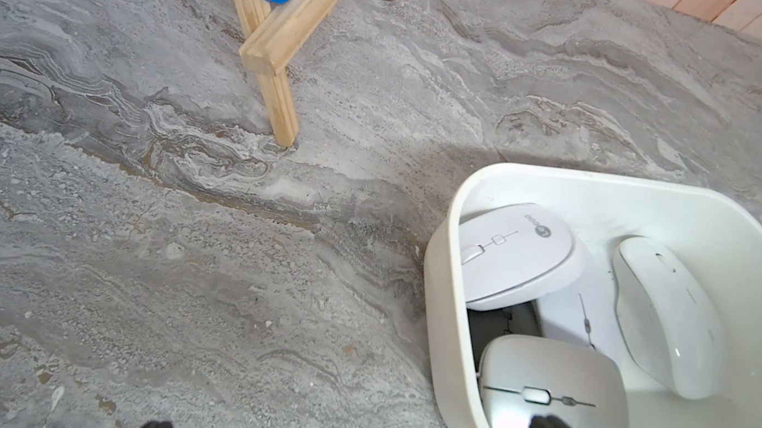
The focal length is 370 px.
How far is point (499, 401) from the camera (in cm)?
18.2
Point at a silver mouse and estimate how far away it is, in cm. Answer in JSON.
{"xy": [539, 375], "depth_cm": 18.7}
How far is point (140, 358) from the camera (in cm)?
20.0
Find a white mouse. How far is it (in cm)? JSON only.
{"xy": [672, 327], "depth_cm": 24.6}
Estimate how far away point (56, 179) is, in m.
0.223
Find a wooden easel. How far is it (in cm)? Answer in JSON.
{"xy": [277, 30], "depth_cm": 18.8}
